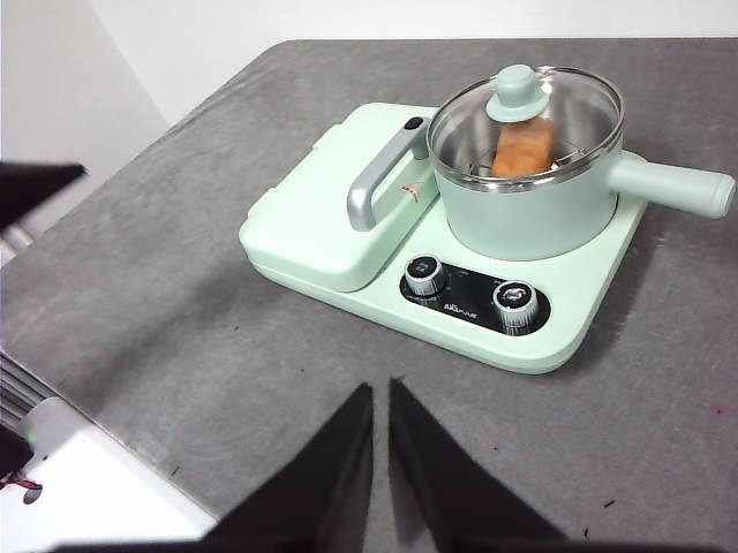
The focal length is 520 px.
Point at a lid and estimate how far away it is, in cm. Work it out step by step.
Position in the image: (525, 110)
Opposite edges: (525, 66), (525, 189)
Span in pixels = 189 − 66 = 123 px
Real span ≈ 9.9 cm
Distance = focal length × real span / span in pixels = 520 × 9.9 / 123 = 41.9 cm
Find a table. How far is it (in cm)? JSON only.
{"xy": [173, 300], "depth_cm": 63.5}
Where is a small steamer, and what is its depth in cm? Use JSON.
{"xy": [519, 202], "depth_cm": 40.2}
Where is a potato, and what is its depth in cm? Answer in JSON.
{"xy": [522, 148], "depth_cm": 42.9}
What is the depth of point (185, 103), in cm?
145.6
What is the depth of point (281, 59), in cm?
102.5
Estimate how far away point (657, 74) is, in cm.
65.3
